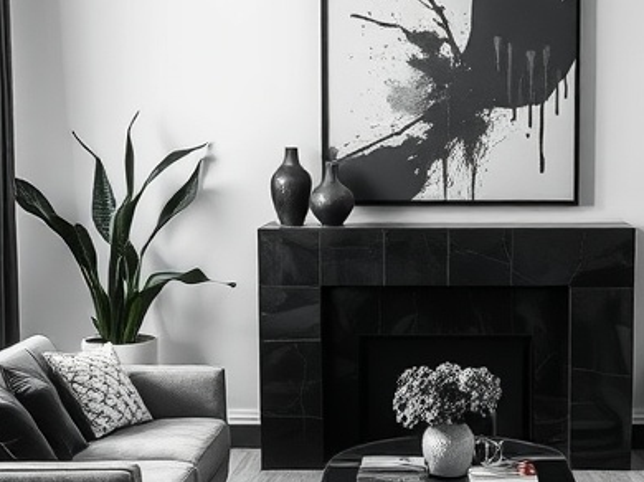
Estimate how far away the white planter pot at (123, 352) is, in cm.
577.0
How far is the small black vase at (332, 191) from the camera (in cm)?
571.5
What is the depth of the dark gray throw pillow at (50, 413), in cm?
426.6
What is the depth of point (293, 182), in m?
5.703
